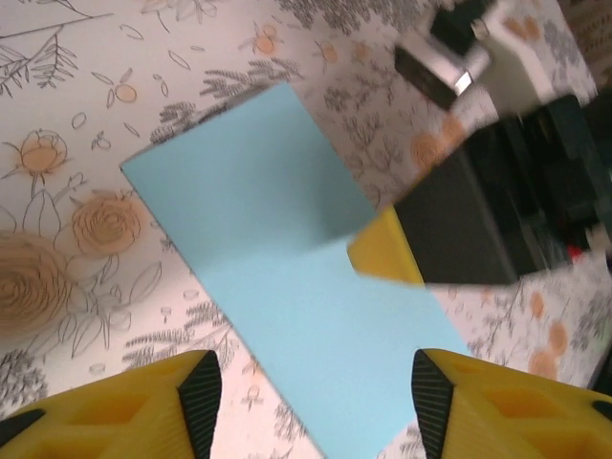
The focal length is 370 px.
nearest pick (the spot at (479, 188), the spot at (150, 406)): the spot at (150, 406)
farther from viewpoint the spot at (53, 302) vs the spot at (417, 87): the spot at (417, 87)
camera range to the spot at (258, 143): 21 centimetres
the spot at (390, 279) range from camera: 16 centimetres
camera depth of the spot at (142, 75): 18 centimetres
